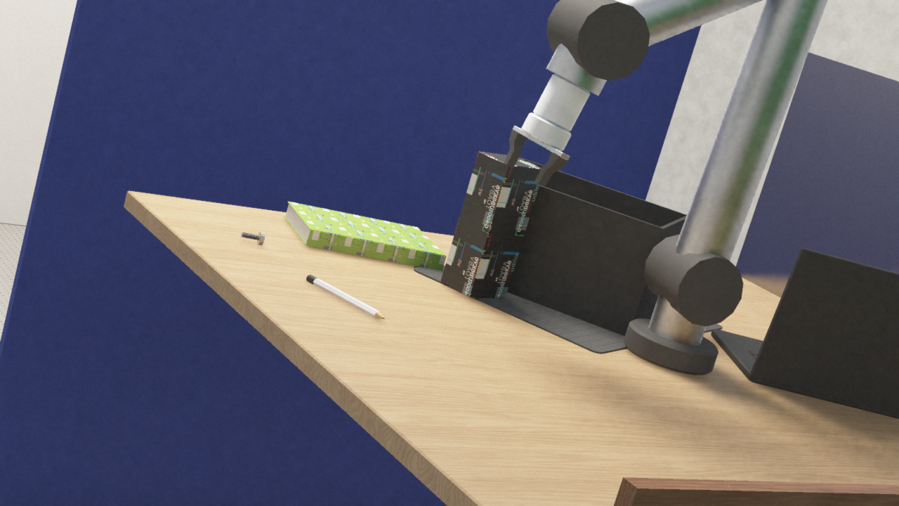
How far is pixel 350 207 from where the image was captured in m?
2.829

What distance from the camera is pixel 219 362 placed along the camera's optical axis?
110.06 inches

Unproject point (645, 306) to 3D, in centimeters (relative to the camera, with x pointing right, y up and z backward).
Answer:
(29.4, -8.1, -224.0)

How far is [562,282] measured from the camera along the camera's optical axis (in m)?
2.222

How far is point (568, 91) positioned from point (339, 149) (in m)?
0.898

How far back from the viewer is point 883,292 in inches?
83.22

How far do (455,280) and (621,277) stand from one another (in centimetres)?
24.4

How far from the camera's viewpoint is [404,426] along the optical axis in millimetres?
1571

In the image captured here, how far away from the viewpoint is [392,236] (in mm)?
2283

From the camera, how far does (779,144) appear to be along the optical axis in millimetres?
2879

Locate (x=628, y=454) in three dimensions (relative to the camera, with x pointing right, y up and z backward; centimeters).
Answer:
(20.3, -22.8, -169.0)

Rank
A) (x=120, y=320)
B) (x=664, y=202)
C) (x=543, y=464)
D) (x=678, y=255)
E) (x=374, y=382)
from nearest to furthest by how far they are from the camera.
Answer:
(x=543, y=464)
(x=374, y=382)
(x=678, y=255)
(x=120, y=320)
(x=664, y=202)

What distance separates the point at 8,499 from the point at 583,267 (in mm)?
1166

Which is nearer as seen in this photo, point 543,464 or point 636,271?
point 543,464

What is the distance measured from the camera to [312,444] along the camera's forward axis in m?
2.971

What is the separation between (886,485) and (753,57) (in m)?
0.775

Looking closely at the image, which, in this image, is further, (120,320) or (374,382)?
(120,320)

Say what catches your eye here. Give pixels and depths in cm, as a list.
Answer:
- bolt [255,237]: 211.5 cm
- box [491,226]: 213.5 cm
